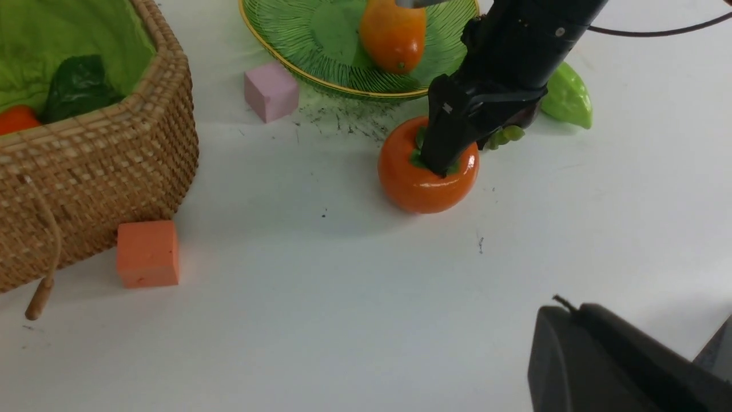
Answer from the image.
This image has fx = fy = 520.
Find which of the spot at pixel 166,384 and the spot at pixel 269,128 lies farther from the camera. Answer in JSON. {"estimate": "spot at pixel 269,128"}
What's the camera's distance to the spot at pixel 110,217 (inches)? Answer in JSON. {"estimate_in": 13.4}
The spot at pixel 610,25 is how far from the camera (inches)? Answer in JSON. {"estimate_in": 26.5}
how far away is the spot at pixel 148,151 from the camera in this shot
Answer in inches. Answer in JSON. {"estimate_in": 12.3}
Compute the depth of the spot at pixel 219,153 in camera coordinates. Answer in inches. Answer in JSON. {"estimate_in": 17.4}
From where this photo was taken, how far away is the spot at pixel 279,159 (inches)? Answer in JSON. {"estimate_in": 17.9}
